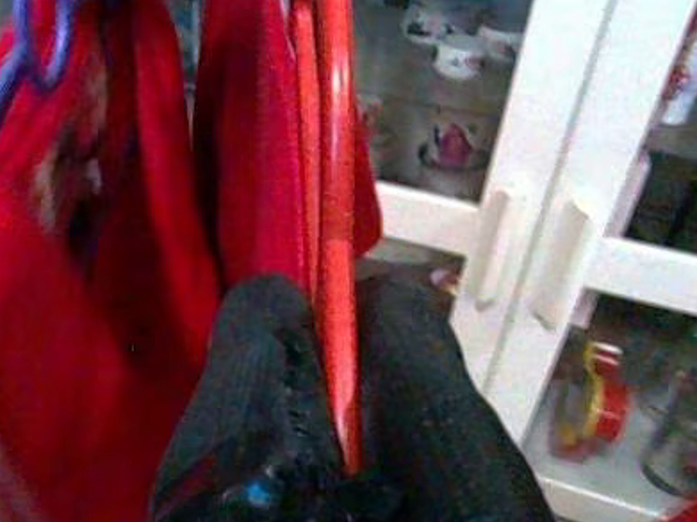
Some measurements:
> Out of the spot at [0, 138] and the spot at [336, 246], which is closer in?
The spot at [336, 246].
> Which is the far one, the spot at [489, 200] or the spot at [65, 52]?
The spot at [489, 200].
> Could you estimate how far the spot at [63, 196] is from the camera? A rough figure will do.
182 mm.
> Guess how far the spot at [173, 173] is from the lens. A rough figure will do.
216 mm.
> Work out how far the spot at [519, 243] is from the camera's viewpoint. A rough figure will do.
783 mm.
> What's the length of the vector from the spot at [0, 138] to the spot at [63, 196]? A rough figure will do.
28 mm.
